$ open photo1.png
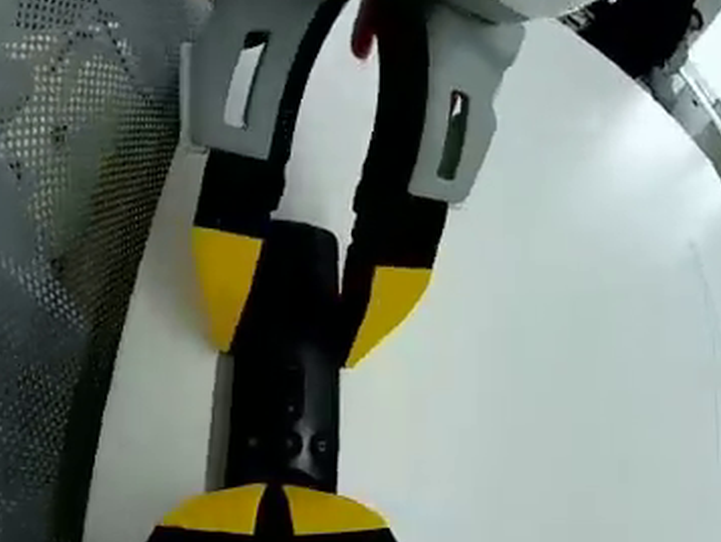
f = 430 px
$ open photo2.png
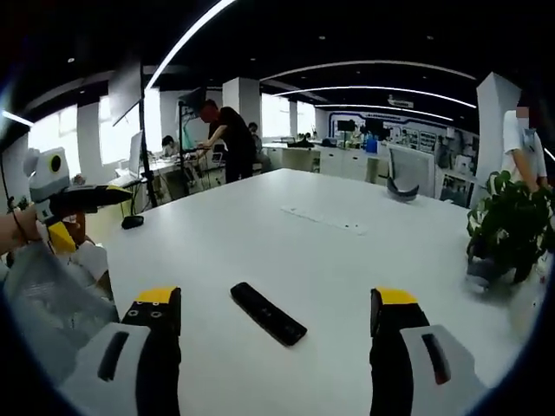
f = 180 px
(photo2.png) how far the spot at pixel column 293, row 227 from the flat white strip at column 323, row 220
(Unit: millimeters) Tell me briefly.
Close to 103 mm.

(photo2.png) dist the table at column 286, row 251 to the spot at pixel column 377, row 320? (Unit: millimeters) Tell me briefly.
roughly 351 mm

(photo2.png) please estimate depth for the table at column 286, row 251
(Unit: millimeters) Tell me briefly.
I'd estimate 418 mm.

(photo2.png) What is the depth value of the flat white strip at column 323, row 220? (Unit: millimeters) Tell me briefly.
It's 554 mm away.

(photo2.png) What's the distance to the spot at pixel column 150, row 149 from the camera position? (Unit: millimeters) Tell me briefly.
Estimated at 3419 mm.

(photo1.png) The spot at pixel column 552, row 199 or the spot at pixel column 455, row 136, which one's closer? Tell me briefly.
I'd say the spot at pixel column 455, row 136.

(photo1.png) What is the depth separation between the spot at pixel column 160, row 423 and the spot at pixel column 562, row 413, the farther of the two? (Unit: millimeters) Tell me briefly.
Around 79 mm deeper.

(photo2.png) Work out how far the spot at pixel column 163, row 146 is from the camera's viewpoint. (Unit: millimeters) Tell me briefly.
I'd say 3190 mm.

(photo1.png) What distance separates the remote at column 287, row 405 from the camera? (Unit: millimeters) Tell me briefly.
Estimated at 135 mm.

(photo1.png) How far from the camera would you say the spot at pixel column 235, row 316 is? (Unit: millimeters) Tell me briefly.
That's 133 mm.

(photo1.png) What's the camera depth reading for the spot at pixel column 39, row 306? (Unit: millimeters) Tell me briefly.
Estimated at 120 mm.

